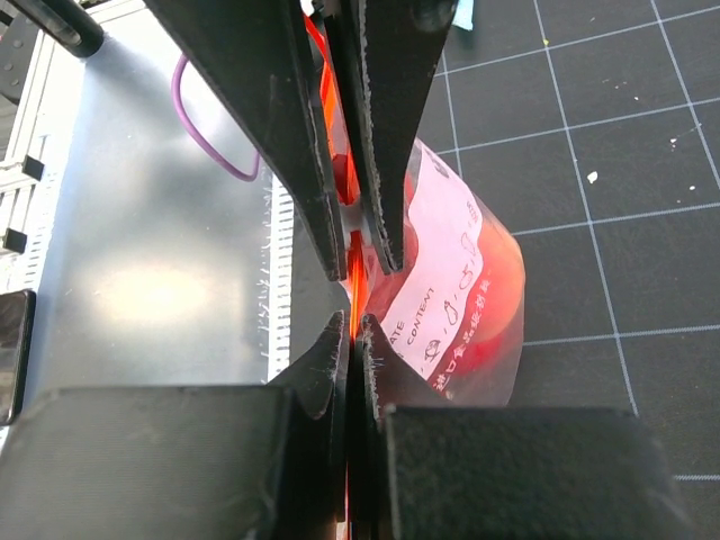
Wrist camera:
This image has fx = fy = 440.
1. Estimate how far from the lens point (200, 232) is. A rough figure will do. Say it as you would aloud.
fifty-two centimetres
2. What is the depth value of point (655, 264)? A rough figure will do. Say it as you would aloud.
thirty-seven centimetres
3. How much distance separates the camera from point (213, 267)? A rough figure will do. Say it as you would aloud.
fifty centimetres
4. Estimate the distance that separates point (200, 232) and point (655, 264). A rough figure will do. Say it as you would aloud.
forty-seven centimetres
